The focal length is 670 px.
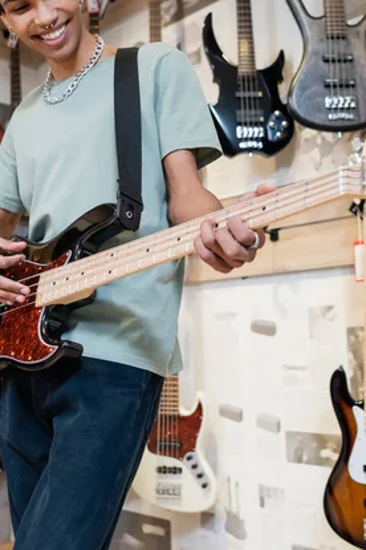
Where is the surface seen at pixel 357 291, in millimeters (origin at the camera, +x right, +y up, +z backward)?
(471, -44, -1790)

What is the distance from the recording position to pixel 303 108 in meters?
1.67

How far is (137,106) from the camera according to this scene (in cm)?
107

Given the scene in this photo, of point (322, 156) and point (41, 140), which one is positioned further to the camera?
point (322, 156)

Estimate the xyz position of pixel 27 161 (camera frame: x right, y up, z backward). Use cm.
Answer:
(-29, 21, -121)

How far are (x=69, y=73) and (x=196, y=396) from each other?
4.01 feet

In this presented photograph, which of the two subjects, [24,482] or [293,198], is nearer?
[293,198]

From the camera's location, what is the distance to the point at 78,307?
1.04 meters

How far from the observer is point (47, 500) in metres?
0.96

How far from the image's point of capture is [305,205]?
2.79ft

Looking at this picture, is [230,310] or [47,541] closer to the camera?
[47,541]

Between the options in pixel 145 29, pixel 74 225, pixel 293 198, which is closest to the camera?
pixel 293 198

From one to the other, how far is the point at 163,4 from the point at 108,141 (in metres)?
1.54

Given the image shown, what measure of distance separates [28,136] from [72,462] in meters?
0.59

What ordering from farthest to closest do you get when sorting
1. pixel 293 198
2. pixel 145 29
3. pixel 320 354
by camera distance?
pixel 145 29 > pixel 320 354 > pixel 293 198

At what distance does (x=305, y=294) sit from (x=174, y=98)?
3.20 feet

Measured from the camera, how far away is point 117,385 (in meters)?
1.00

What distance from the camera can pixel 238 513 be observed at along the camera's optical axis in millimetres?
2070

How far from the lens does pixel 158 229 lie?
1067mm

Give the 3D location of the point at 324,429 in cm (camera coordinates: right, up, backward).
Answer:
(39, -42, -185)

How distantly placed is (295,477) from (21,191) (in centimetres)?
116

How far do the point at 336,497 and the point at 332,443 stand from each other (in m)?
0.23

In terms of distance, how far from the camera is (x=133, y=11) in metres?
2.54
